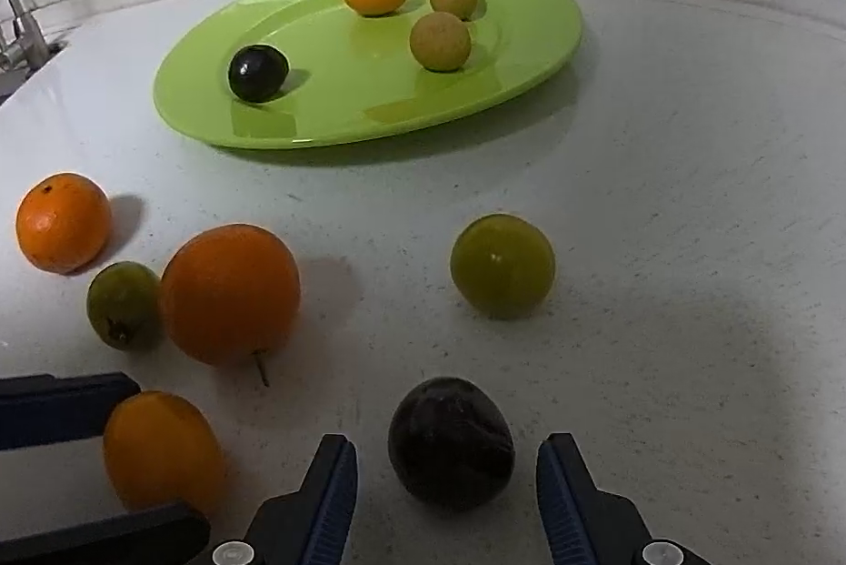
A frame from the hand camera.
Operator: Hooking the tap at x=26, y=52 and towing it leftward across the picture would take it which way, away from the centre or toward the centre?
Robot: away from the centre
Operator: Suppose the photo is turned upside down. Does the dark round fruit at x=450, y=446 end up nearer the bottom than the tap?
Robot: no
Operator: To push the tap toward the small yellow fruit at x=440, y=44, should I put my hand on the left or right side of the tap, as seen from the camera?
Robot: left
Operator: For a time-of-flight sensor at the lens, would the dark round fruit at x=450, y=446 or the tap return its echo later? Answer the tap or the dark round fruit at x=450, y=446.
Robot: the tap
